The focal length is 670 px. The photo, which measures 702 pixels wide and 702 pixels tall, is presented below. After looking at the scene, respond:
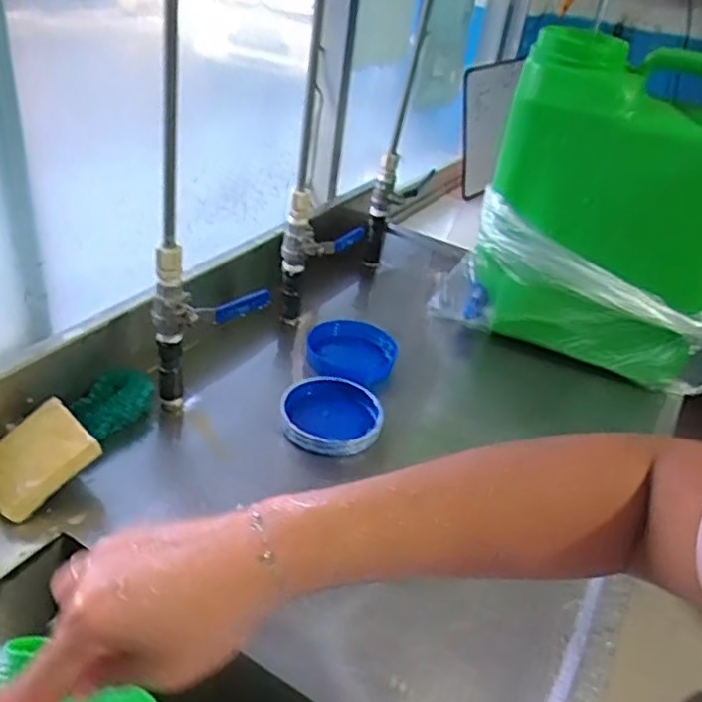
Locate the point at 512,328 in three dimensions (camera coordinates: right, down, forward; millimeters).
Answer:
(241, -33, 1007)

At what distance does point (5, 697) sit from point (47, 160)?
0.681 metres

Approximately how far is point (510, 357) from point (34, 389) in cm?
64.2

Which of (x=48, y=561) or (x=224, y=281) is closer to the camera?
(x=48, y=561)

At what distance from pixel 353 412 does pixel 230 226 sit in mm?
383

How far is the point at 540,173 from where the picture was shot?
3.295ft

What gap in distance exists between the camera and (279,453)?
0.773 meters

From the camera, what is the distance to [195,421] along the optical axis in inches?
31.29

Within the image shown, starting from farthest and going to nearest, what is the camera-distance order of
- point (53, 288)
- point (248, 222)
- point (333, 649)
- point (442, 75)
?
point (442, 75), point (248, 222), point (53, 288), point (333, 649)

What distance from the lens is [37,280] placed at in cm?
77.1

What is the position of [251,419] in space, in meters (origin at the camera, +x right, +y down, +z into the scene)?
(-0.154, 0.105, 1.037)

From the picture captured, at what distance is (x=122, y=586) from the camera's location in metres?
0.297

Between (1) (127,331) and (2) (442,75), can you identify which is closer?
(1) (127,331)

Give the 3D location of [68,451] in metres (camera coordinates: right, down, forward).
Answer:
(-0.271, 0.097, 0.646)

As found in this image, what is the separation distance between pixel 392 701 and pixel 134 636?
1.069 feet

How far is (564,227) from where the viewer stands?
3.581ft

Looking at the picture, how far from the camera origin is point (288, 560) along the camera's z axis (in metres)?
0.308

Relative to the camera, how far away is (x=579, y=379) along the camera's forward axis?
97.6cm

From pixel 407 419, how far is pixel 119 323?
436 mm

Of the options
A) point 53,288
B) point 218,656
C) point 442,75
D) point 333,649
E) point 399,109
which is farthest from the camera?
point 442,75

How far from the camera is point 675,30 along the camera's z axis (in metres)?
1.723

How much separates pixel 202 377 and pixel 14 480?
404mm

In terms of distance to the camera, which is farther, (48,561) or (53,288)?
(53,288)
